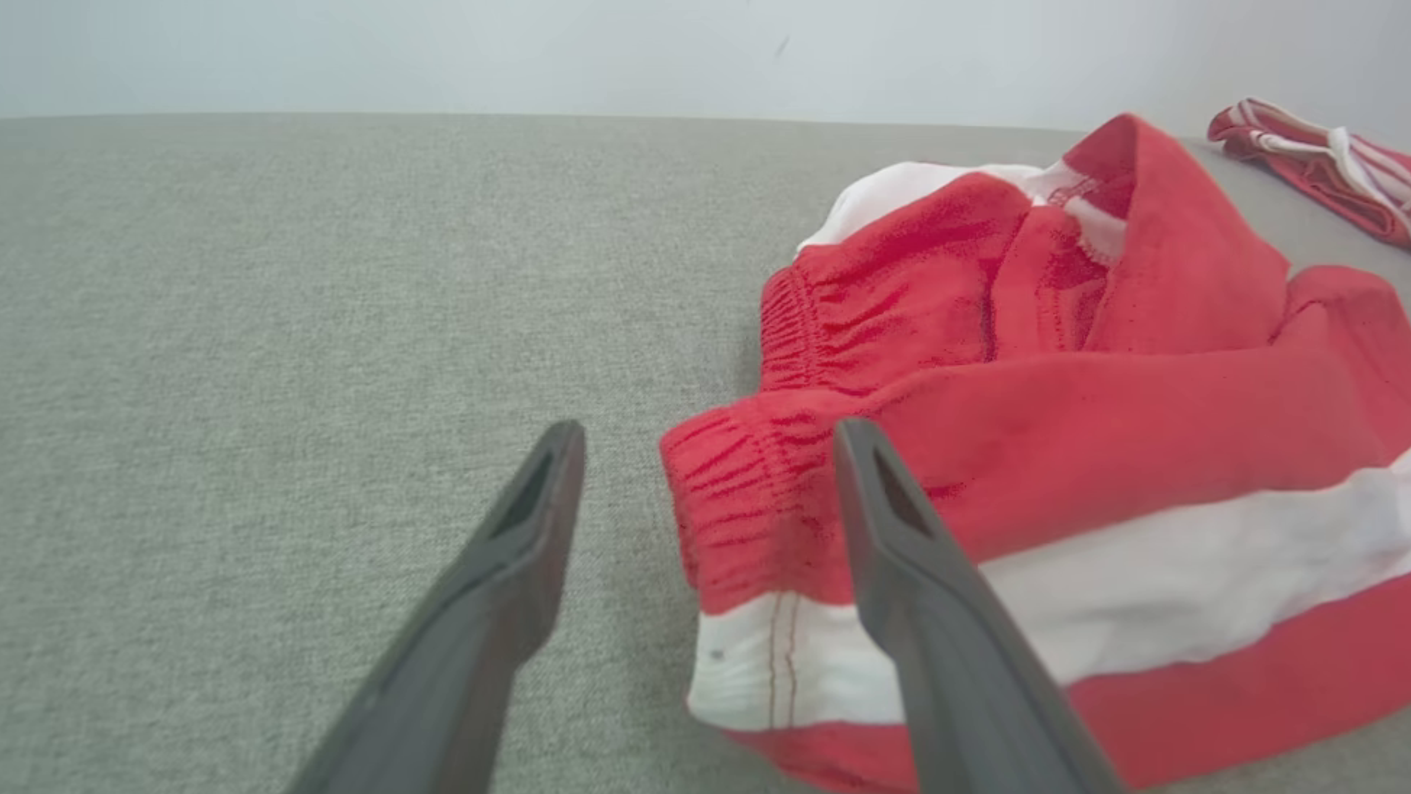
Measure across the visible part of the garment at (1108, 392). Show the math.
Real size ≈ 17.4 cm
Opposite edges: (1058, 162), (1193, 776)
Size in pixels = √((1193 - 1058)² + (776 - 162)²) = 629 px
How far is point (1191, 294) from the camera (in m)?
0.181
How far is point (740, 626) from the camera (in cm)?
11.1
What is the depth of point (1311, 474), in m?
0.156
